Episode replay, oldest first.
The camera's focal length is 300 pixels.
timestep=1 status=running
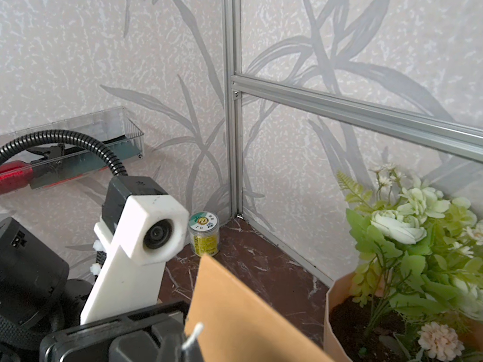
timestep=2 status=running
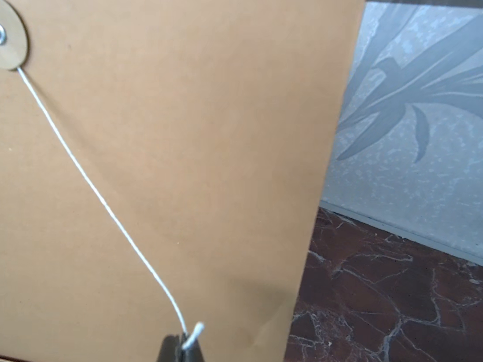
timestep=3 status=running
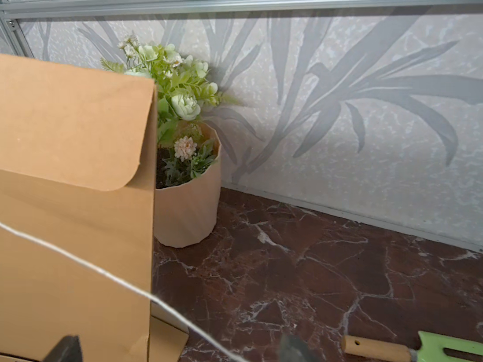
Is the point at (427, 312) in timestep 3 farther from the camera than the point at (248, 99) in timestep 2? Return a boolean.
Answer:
True
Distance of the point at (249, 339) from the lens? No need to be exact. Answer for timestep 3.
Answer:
487 mm.
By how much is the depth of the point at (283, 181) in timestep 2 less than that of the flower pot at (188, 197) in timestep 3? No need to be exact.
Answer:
377 mm.
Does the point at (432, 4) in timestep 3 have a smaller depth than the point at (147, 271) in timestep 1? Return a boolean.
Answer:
False
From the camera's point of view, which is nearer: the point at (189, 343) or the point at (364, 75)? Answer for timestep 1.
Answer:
The point at (189, 343).
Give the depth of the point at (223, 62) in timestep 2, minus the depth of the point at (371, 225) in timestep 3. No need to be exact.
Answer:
-550 mm.
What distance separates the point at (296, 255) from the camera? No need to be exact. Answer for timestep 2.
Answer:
132 mm.
